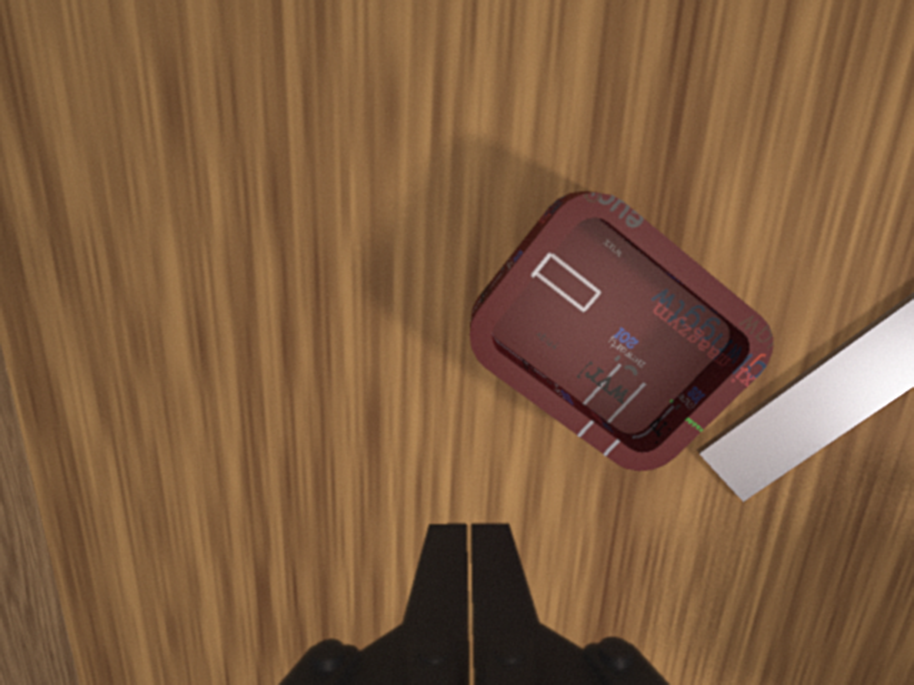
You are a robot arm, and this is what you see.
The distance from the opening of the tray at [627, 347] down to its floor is 0.6 in.
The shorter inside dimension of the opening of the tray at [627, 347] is 2.1 in.
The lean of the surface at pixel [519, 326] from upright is 90°.
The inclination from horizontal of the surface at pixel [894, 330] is 0°.
